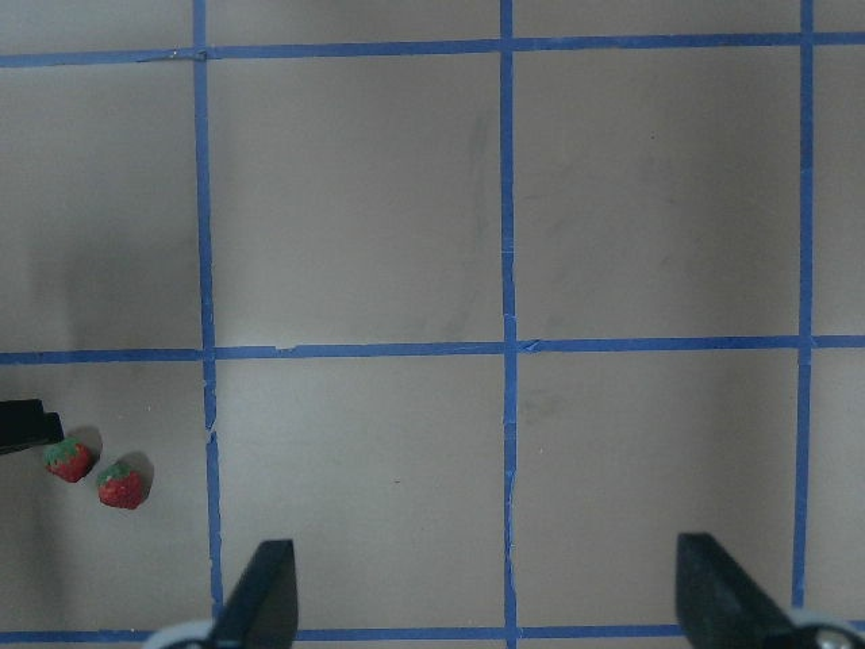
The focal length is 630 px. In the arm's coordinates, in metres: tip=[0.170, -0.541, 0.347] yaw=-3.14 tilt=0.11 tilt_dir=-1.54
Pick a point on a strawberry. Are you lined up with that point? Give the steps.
Strawberry: pixel (68, 459)
Spot straight below the gripper: (456, 400)
Gap right in the image ≈ -0.301 m
Gap up in the image ≈ -0.038 m
Image right, in the arm's axes = (cos(yaw), sin(yaw)) = (cos(-3.14), sin(-3.14)) = (-1.000, -0.002)
Image up, in the arm's axes = (-sin(yaw), cos(yaw)) = (0.002, -1.000)
Move = gap right × image right + gap up × image up = -0.301 × (-1.000, -0.002) + (-0.038) × (0.002, -1.000) = (0.301, 0.039) m
Target = tip + move = (0.170, -0.541) + (0.301, 0.039) = (0.471, -0.502) m
Distance to move = √(0.301² + 0.039²) = 0.304 m
Lined up (within 0.02 m)? 0.304 ≥ 0.02, so no
